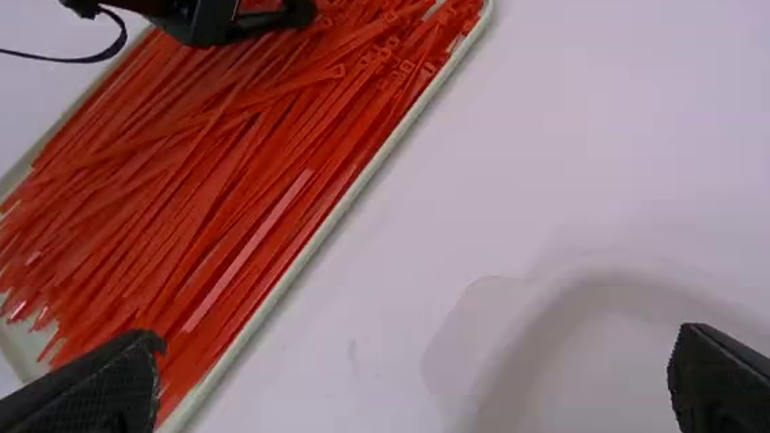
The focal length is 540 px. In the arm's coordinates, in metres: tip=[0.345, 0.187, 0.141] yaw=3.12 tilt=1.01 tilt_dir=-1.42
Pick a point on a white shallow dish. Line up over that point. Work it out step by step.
White shallow dish: pixel (22, 345)
Going straight down, the gripper lands at: (525, 425)
Offset right in the image ≈ -0.311 m
Offset up in the image ≈ 0.053 m
Image right, in the arm's axes = (cos(yaw), sin(yaw)) = (cos(3.12), sin(3.12)) = (-1.000, 0.022)
Image up, in the arm's axes = (-sin(yaw), cos(yaw)) = (-0.022, -1.000)
Move = offset right × image right + offset up × image up = -0.311 × (-1.000, 0.022) + 0.053 × (-0.022, -1.000) = (0.310, -0.060) m
New position = tip + move = (0.345, 0.187) + (0.310, -0.060) = (0.655, 0.127) m
Distance to move = √(0.310² + (-0.060)²) = 0.316 m
Already lined up (within 0.02 m)? 0.316 ≥ 0.02, so no
